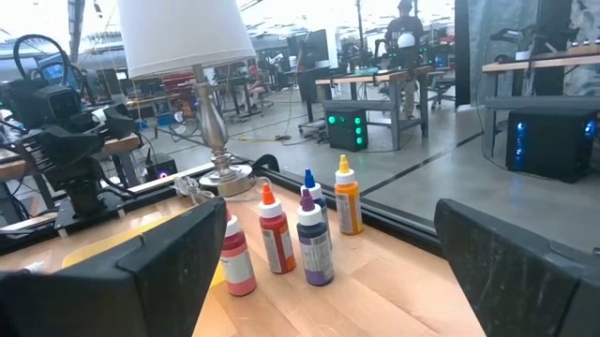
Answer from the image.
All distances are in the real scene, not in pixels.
Point <308, 271> to point <364, 253>, how far?
They're about 8.9 cm apart.
Determine whether point <348, 108> is positioned at a distance of less than 200 cm from the camera. (Y/N)
N.
Check which of point <143, 292> and point <574, 160> is farther from the camera.
I'd go with point <574, 160>.
Can you measure point <125, 200> to point <143, 292>?
Estimated: 74.6 cm.
Point <337, 249> from point <348, 108>, distance?
Looks like 370.4 cm.
I'm checking: point <337, 249> further than 90 cm from the camera? (Y/N)
N.
